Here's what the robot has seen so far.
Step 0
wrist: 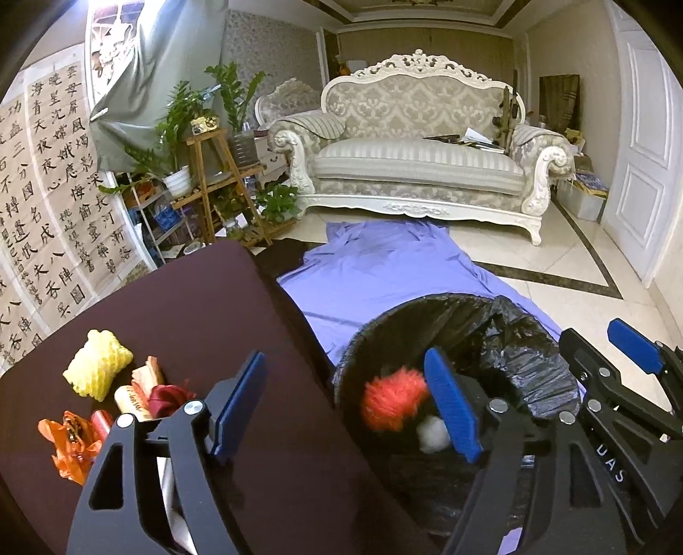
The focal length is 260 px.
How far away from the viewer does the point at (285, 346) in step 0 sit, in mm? 196
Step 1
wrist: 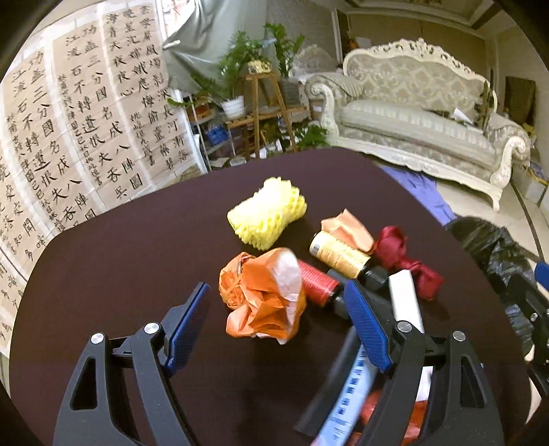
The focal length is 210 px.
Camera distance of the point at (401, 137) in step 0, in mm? 1675
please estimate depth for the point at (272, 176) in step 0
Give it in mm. 2443
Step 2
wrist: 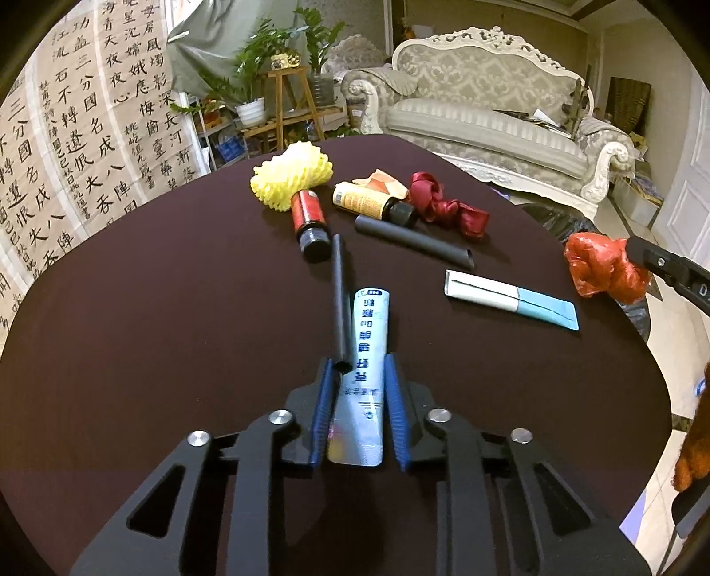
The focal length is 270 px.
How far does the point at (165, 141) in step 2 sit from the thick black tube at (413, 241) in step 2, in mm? 1177
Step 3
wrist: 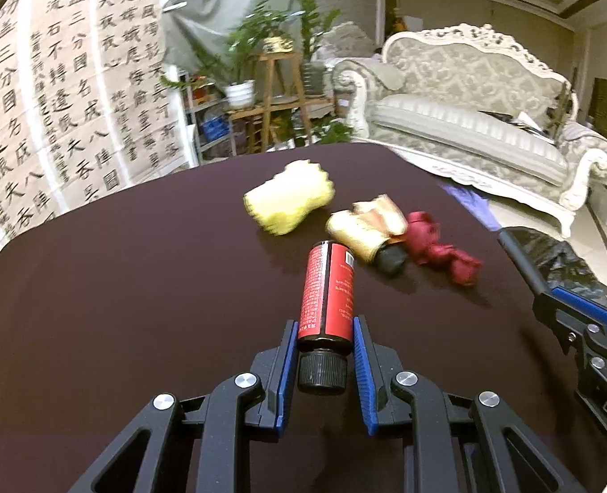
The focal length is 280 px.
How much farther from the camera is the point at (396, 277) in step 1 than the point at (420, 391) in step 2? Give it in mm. 43
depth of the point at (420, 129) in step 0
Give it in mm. 1611
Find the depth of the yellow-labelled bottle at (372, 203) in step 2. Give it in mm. 196
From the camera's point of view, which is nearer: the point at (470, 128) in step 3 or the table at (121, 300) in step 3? table at (121, 300) in step 3
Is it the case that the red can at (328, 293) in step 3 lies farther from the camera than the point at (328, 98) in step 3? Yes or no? No
